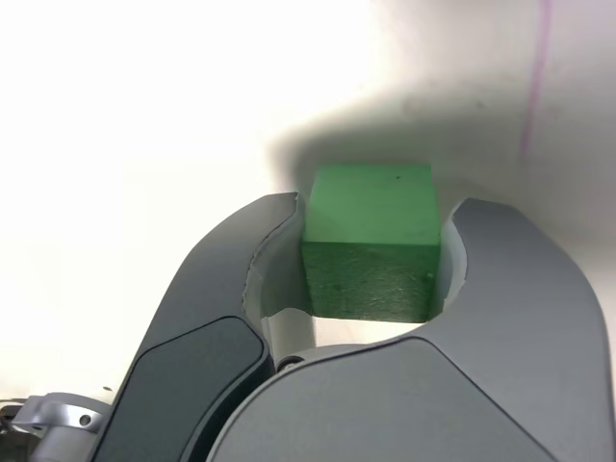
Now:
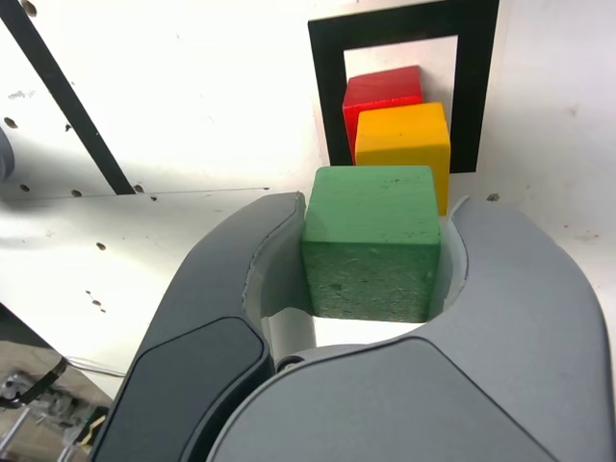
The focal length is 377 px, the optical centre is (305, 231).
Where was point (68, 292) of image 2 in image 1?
out of view
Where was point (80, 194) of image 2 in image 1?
hidden
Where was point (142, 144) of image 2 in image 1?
hidden
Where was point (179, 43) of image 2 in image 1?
hidden
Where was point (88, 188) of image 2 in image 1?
hidden
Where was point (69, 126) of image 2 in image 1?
hidden
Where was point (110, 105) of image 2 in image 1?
hidden
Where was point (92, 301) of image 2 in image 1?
out of view
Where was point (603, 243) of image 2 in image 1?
out of view
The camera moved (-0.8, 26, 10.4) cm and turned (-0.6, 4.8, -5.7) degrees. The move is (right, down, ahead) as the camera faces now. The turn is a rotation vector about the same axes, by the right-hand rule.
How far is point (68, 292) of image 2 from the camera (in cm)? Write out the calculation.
Match in image 1: out of view, so can't triangulate
Depth ≈ 44.8 cm
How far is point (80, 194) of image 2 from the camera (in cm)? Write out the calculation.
Match in image 1: hidden, so can't triangulate
Depth ≈ 32.9 cm
